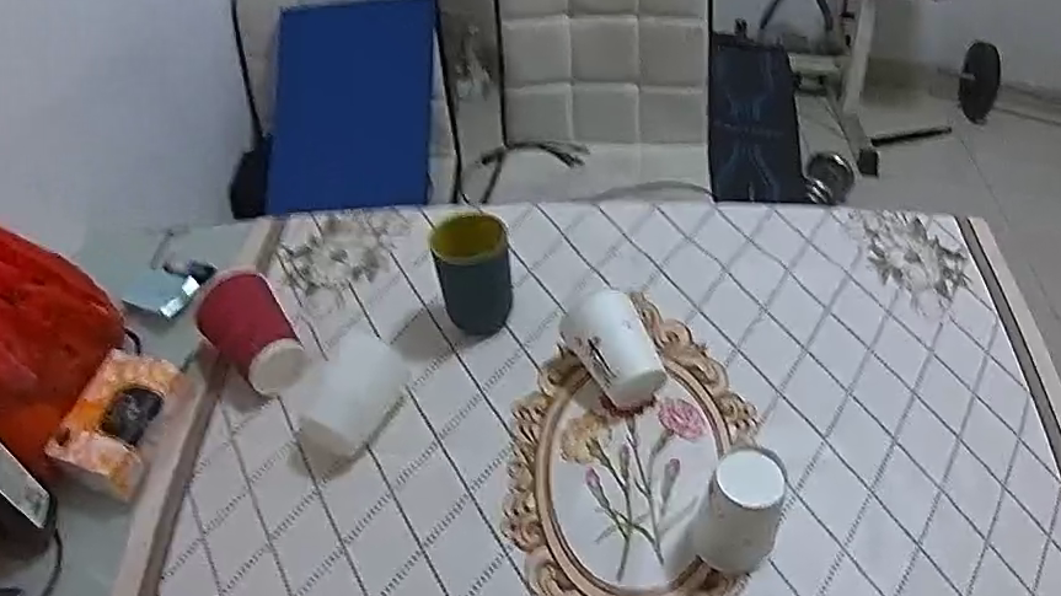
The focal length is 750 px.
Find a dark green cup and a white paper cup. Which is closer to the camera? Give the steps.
Dark green cup: pixel (472, 270), depth ≈ 67.1 cm
White paper cup: pixel (740, 509), depth ≈ 51.5 cm
Comparison: 51.5 < 67.1
Answer: white paper cup
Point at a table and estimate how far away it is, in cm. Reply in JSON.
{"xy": [869, 427], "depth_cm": 65.0}
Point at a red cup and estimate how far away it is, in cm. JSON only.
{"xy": [248, 328], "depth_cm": 67.3}
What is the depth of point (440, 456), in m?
0.65
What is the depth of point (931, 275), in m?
0.77
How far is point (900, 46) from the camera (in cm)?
234.9
